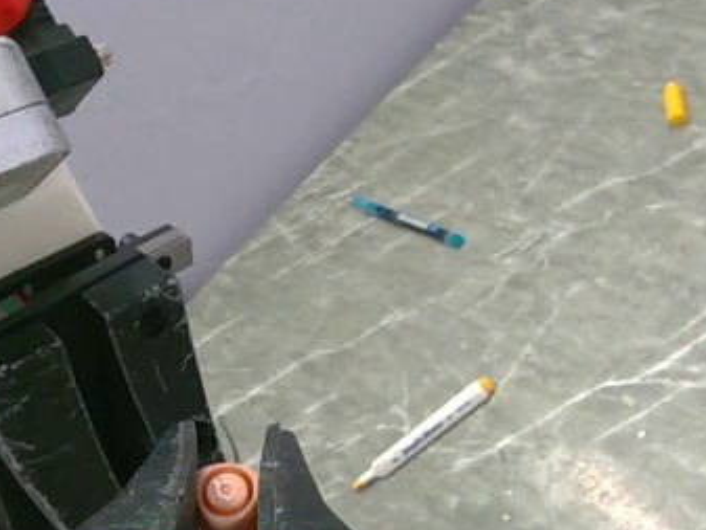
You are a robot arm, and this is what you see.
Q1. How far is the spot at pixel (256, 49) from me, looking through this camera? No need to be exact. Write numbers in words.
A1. Seventy-one centimetres

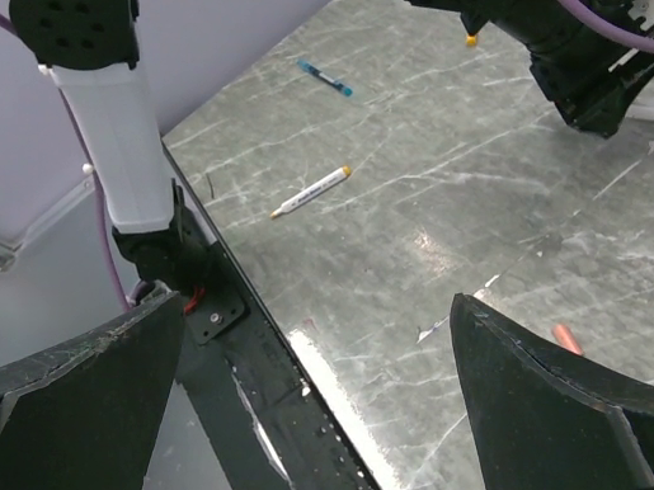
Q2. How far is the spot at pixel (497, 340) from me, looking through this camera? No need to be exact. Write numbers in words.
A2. Eleven centimetres

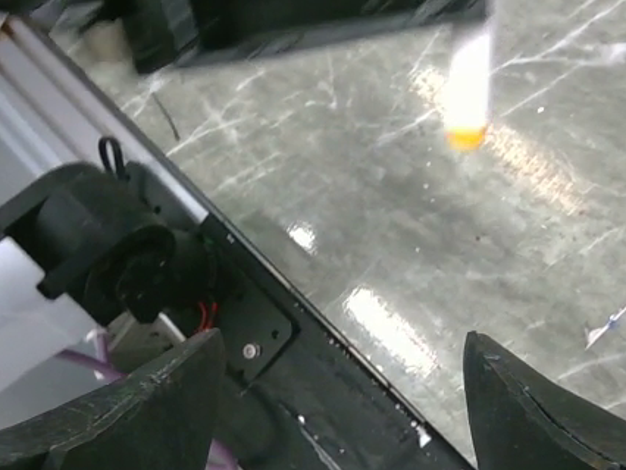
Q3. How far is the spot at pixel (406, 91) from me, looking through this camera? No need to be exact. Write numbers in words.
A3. Forty-one centimetres

